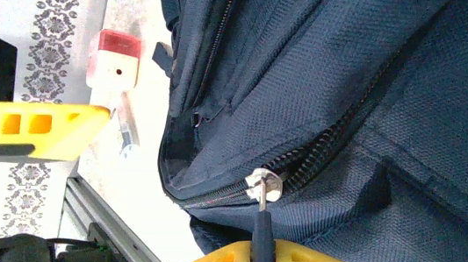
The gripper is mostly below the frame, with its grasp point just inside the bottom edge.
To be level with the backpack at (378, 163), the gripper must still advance 26 mm.
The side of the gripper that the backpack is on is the right.
